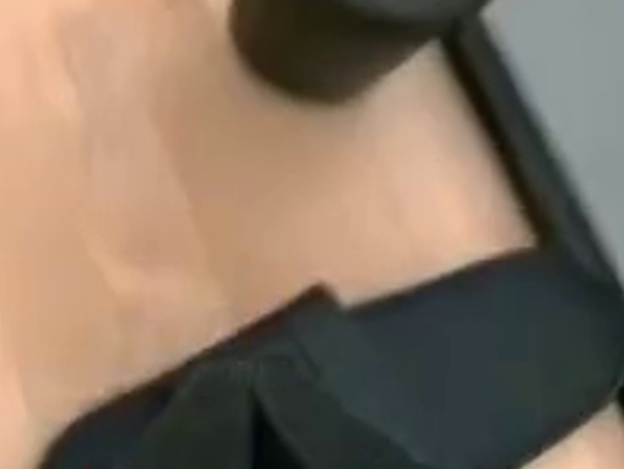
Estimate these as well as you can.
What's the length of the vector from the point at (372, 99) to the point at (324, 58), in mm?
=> about 66 millimetres
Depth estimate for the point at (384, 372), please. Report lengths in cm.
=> about 40.7 centimetres
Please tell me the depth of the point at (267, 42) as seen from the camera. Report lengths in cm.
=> about 44.8 centimetres
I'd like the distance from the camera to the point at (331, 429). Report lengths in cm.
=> about 8.7 centimetres
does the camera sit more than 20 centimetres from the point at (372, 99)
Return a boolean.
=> true
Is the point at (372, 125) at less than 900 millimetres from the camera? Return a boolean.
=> true
